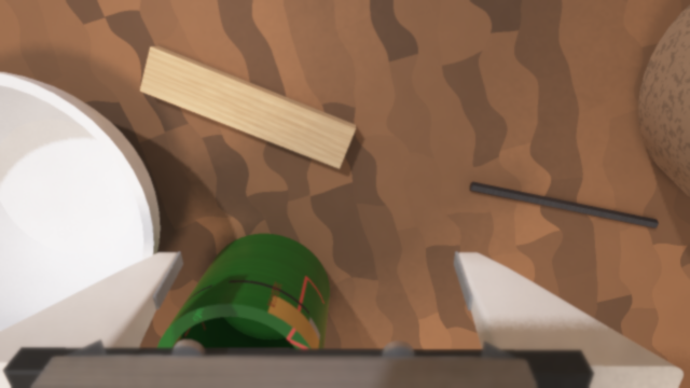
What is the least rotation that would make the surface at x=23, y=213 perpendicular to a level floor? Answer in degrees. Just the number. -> 90
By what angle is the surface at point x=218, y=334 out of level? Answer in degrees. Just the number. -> 89
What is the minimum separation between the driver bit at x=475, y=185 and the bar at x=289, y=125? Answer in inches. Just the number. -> 2
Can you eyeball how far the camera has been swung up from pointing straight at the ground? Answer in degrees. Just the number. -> 20
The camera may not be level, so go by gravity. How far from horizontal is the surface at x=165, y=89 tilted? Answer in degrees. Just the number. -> 0
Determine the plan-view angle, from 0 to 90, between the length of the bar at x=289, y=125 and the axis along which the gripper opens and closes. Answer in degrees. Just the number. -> 22
